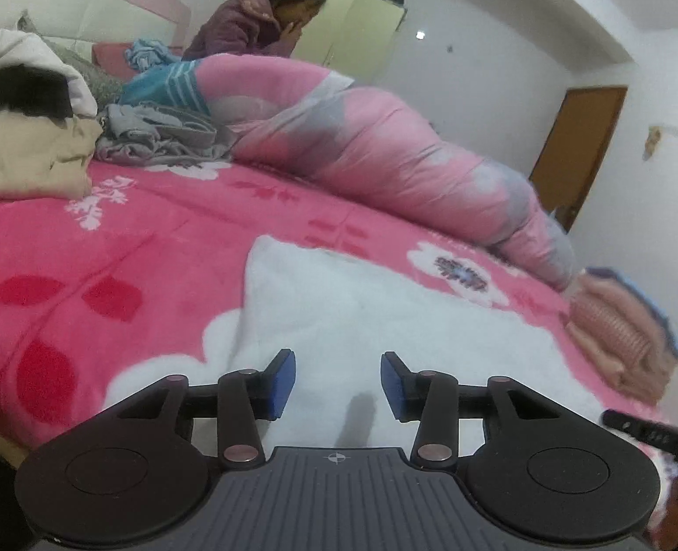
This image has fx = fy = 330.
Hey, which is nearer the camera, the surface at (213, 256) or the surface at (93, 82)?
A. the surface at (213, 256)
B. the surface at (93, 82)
A

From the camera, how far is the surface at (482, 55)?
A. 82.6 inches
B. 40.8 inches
A

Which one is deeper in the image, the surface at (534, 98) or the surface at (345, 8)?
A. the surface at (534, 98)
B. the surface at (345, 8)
A

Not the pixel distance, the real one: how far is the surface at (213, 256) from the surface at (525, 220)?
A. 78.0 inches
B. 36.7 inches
B

